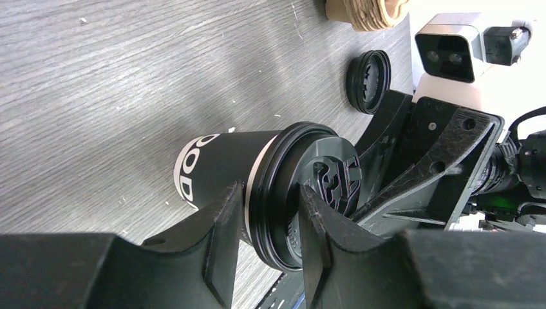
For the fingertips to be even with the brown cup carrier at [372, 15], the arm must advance 21.6cm.
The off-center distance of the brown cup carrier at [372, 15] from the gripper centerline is 10.7cm to the right.
